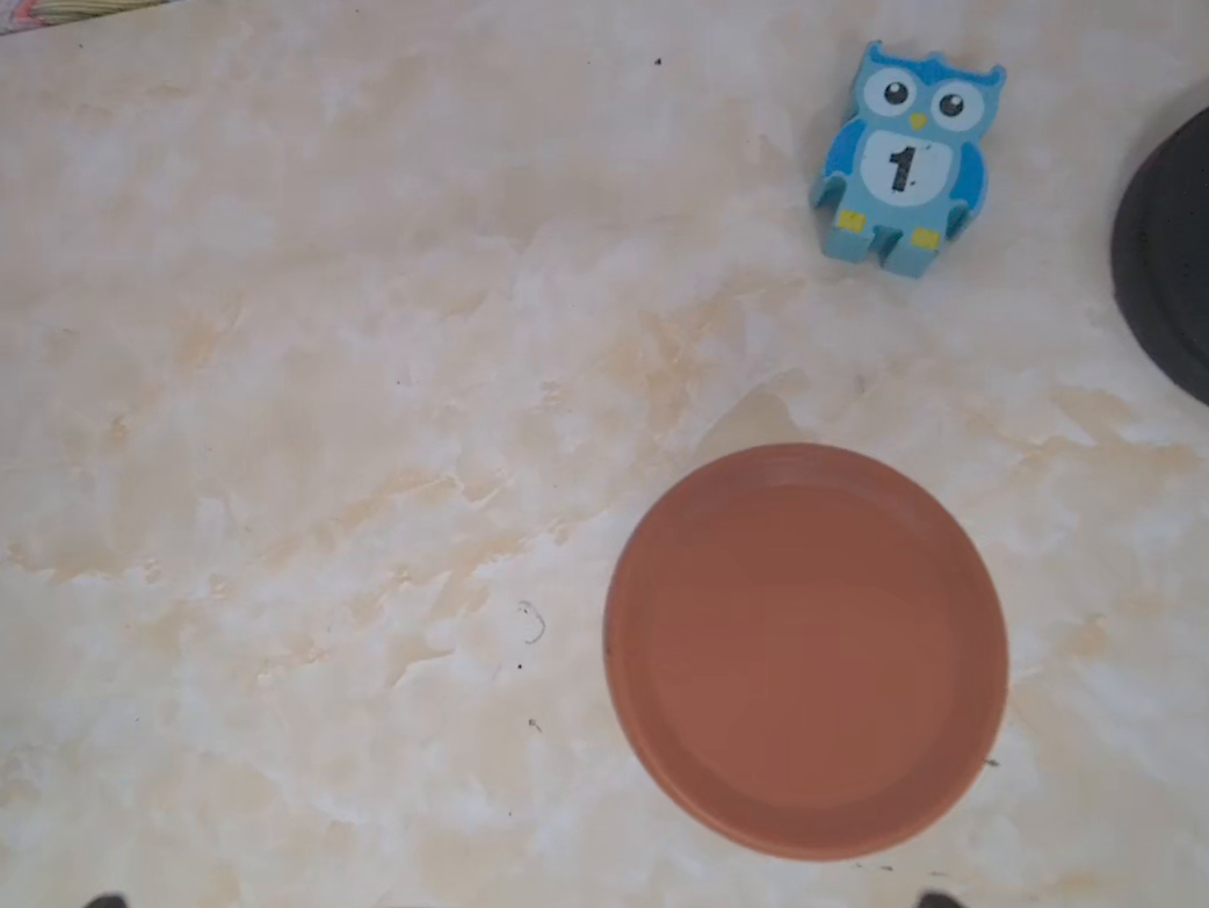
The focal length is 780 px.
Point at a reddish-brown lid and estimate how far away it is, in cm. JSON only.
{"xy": [802, 610], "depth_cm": 16.6}
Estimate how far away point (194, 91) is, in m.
0.341
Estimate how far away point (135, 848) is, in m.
0.297
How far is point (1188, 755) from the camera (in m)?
0.251
